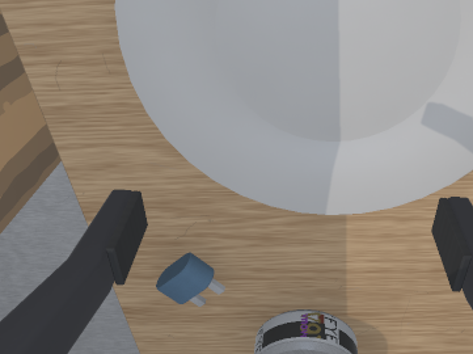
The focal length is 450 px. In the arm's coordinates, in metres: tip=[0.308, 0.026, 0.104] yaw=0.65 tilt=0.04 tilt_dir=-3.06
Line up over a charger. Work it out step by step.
Charger: at (188, 281)
Going straight down, the gripper lands at: (301, 46)
Error right in the image ≈ -0.075 m
Error up in the image ≈ -0.171 m
Image right, in the arm's axes = (cos(yaw), sin(yaw)) = (cos(0.65), sin(0.65)) = (0.796, 0.605)
Image up, in the arm's axes = (-sin(yaw), cos(yaw)) = (-0.605, 0.796)
Move = error right × image right + error up × image up = -0.075 × (0.796, 0.605) + (-0.171) × (-0.605, 0.796) = (0.044, -0.181) m
Target = tip + move = (0.308, 0.026) + (0.044, -0.181) = (0.352, -0.155) m
Length of the move = √(0.044² + (-0.181)²) = 0.186 m
Lined up already (within 0.02 m)? 0.186 ≥ 0.02, so no
